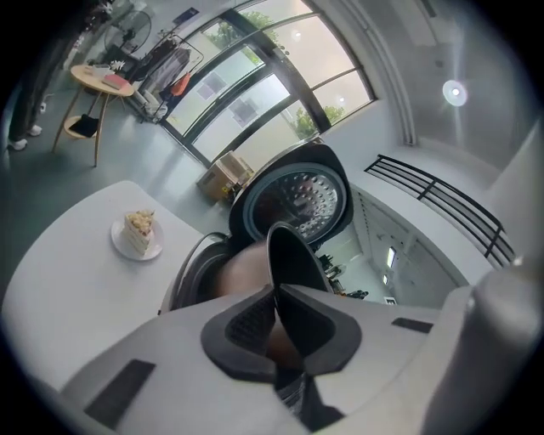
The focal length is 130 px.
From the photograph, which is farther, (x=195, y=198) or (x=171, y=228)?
(x=195, y=198)

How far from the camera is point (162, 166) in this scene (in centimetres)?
143.0

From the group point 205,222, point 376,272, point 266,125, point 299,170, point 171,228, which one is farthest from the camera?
point 376,272

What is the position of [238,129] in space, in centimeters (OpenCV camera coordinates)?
(-72.2, -180.9, 219.9)

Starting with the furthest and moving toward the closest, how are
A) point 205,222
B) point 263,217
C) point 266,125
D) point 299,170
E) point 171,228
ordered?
point 266,125
point 205,222
point 171,228
point 263,217
point 299,170

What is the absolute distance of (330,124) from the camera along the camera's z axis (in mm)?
2351

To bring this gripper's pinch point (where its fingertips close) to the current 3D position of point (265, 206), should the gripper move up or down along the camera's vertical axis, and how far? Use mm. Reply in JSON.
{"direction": "up", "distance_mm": 79}

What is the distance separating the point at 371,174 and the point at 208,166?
376.4 cm

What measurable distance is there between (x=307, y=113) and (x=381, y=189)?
2.169 meters

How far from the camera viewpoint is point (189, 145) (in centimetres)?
214.9

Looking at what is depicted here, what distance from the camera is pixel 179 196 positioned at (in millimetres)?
1490

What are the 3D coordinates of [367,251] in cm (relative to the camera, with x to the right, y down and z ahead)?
(418.9, 144.7, 494.9)

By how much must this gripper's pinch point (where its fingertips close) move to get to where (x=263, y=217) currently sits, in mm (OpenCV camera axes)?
(-30, -59, 155)

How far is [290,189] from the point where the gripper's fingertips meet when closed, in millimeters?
171

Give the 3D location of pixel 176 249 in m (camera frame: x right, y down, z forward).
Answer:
(-0.302, 0.091, 0.333)

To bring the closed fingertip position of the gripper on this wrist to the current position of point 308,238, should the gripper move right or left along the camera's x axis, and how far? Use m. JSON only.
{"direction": "right", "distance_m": 0.083}

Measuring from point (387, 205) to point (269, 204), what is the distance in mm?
2508

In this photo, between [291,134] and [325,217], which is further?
[291,134]

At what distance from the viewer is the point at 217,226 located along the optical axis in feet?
5.944

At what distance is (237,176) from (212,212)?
867mm

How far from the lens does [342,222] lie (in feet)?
0.997

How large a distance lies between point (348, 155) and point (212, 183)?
2.935 meters

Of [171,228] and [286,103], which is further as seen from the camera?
[286,103]

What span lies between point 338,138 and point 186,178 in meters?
3.086

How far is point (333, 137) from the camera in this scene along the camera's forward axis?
2340mm

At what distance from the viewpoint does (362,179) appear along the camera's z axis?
244.7 cm

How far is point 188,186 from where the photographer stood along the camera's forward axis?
1718mm
